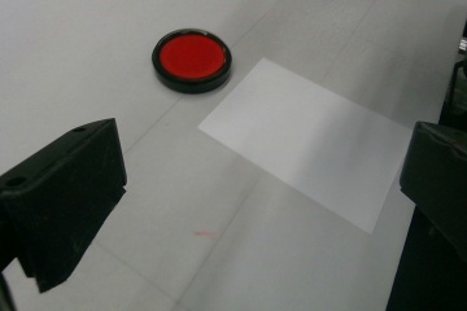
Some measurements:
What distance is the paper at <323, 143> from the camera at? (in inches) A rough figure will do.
Its depth is about 9 in.
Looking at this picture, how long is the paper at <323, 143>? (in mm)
Around 149 mm, longest side.
